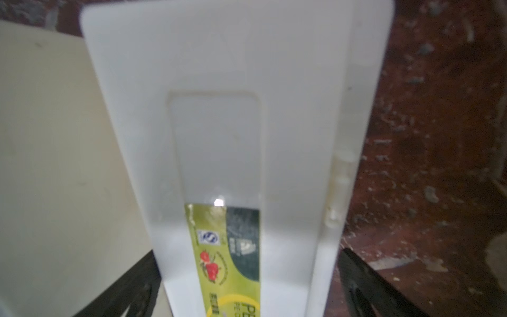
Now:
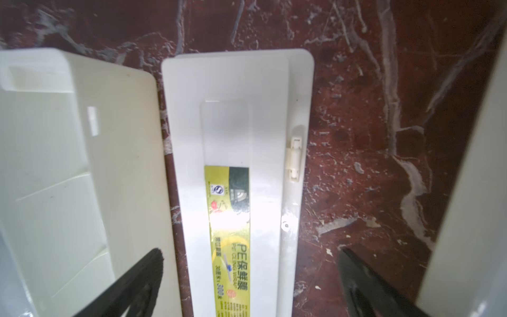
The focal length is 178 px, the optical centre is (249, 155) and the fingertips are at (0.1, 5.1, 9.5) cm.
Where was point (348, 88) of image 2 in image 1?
[439, 66]
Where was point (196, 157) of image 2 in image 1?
[170, 189]
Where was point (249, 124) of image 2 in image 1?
[264, 137]
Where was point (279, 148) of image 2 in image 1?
[320, 176]
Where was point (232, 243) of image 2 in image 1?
[235, 302]
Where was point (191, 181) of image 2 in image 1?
[166, 221]
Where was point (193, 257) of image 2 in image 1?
[181, 313]
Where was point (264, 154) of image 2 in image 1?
[289, 186]
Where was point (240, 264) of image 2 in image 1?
out of view
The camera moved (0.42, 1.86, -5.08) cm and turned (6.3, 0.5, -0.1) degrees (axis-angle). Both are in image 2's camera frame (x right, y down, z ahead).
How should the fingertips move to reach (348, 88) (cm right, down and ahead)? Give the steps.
Match in image 1: (439, 66)
Lens distortion: small
Without the rotation = (439, 66) rotated by (-6.3, -0.5, 0.1) degrees = (427, 90)
Shift in x = 427 - 348 = 79 px
Pixels from centre = 427 - 249 = 178 px
Depth = (focal length × move right - pixels from centre × move ahead) / shift = (178 × 0.42 - 178 × (-5.08)) / 79 = (74.76 - (-904.24)) / 79 = 979 / 79 = 12.4 cm
Right of the camera ≈ 6.9 cm
Down from the camera ≈ -4.4 cm
Offset = (right, down, depth) - fingertips = (6.9, -4.4, 12.4) - (0.1, 5.1, 9.5) = (6.8, -9.5, 2.9) cm
Would the fingertips close on that exact spot? no
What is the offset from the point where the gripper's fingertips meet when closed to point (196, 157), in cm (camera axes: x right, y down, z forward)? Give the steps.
Match in image 1: (170, 189)
Lens distortion: small
Without the rotation = (170, 189) rotated by (-6.3, -0.5, 0.1) degrees = (166, 210)
Shift in y = 210 - 157 = 53 px
Pixels from centre = 210 - 155 = 55 px
Depth = (focal length × move down - pixels from centre × move ahead) / shift = (178 × 1.86 - 55 × (-5.08)) / 53 = (331.08 - (-279.4)) / 53 = 610.48 / 53 = 11.5 cm
Right of the camera = (x - centre x) × depth / focal length = (196 - 249) × 11.5 / 178 = -3.4 cm
Down from the camera = (y - centre y) × depth / focal length = (157 - 155) × 11.5 / 178 = 0.1 cm
Offset = (right, down, depth) - fingertips = (-3.4, 0.1, 11.5) - (0.1, 5.1, 9.5) = (-3.5, -5.0, 2.0) cm
Would the fingertips close on that exact spot? no
